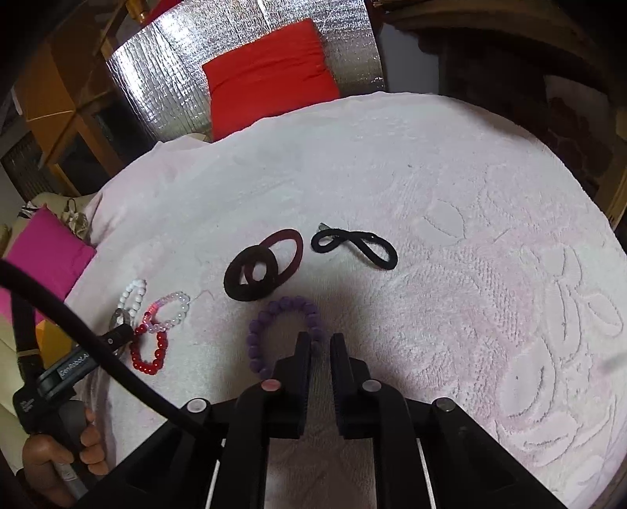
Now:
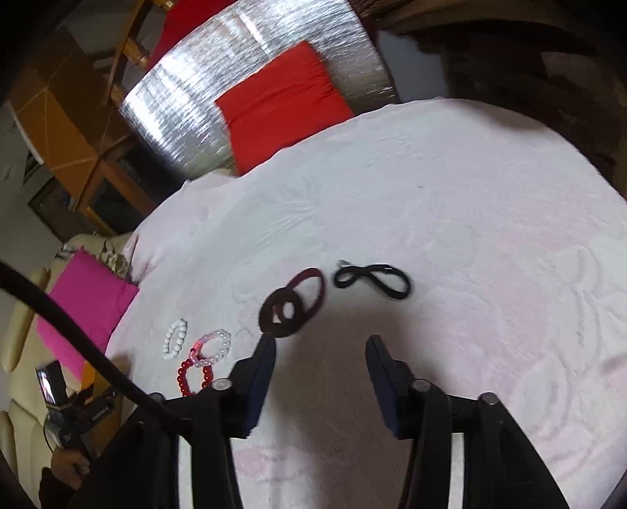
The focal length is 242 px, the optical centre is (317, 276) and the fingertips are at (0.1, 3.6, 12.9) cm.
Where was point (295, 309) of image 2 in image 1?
[267, 270]
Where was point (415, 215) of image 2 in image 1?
[404, 191]
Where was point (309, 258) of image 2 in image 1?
[285, 220]
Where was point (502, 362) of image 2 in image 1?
[492, 342]
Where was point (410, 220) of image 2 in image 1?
[398, 195]
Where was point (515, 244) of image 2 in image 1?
[504, 233]
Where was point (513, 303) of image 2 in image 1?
[502, 287]
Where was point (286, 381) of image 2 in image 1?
[248, 350]
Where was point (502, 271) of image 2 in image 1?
[492, 255]
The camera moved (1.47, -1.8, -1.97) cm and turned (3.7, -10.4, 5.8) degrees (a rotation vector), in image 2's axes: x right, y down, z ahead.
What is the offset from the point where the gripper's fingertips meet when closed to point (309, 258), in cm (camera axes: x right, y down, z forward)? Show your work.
Same point in image 1: (285, 220)
Lens distortion: small
Without the rotation = (285, 220) rotated by (-3.7, 10.4, -5.8) degrees = (325, 238)
Disparity in y = 238 - 258 = -20 px
Pixels from centre = 238 - 276 = -38 px
Depth = (focal length · move down - pixels from centre · move ahead) / disparity = (242 · (-1.8) - (-38) · (-1.97)) / (-20) = (-435.6 - 74.86) / (-20) = -510.46 / (-20) = 25.5 cm
Right of the camera = (x - centre x) · depth / focal length = (309 - 317) · 25.5 / 242 = -0.8 cm
Down from the camera = (y - centre y) · depth / focal length = (258 - 276) · 25.5 / 242 = -1.9 cm
From the fingertips = (right, down, depth) - fingertips = (-0.8, -1.9, 25.5) - (0.1, 3.6, 12.9) = (-0.9, -5.5, 12.6) cm
Between the fingers? no
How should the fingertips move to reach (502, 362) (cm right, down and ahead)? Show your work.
Same point in image 1: (492, 342)
Lens distortion: large, but it has little effect on this depth
Without the rotation = (492, 342) rotated by (-3.7, 10.4, -5.8) degrees = (583, 348)
Disparity in x = 583 - 502 = 81 px
Pixels from centre = 583 - 317 = 266 px
Depth = (focal length · move right - pixels from centre · move ahead) / disparity = (242 · 1.47 - 266 · (-1.97)) / 81 = (355.74 - (-524.02)) / 81 = 879.76 / 81 = 10.9 cm
Right of the camera ≈ 11.3 cm
Down from the camera ≈ 5.2 cm
From the fingertips = (right, down, depth) - fingertips = (11.3, 5.2, 10.9) - (0.1, 3.6, 12.9) = (11.2, 1.6, -2.0) cm
Between the fingers? no
